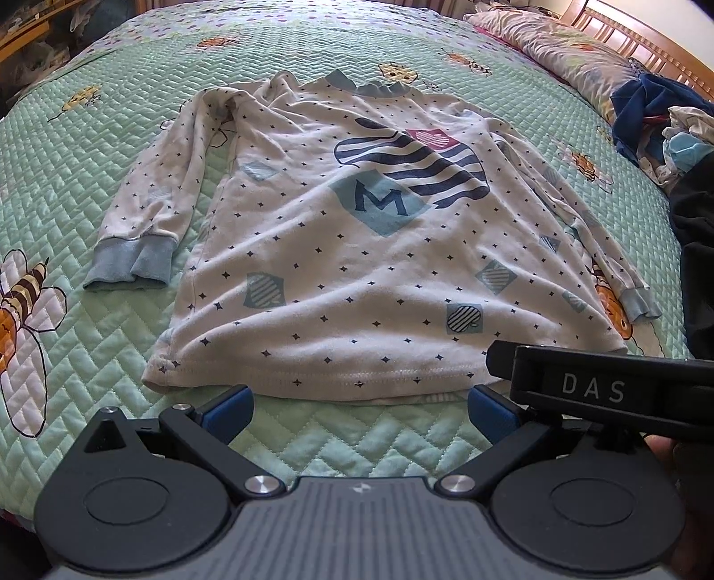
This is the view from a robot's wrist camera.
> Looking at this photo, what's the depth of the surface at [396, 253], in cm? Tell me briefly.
From the viewpoint of this photo, the surface at [396, 253] is 25.1 cm away.
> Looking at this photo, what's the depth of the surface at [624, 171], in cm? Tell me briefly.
From the viewpoint of this photo, the surface at [624, 171] is 49.8 cm away.
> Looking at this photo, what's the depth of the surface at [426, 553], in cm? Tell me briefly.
From the viewpoint of this photo, the surface at [426, 553] is 4.2 cm away.
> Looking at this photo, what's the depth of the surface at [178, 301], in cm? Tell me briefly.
From the viewpoint of this photo, the surface at [178, 301] is 19.7 cm away.
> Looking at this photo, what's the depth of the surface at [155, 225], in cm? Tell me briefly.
From the viewpoint of this photo, the surface at [155, 225] is 21.7 cm away.
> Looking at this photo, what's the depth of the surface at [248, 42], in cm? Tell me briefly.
From the viewpoint of this photo, the surface at [248, 42] is 49.4 cm away.
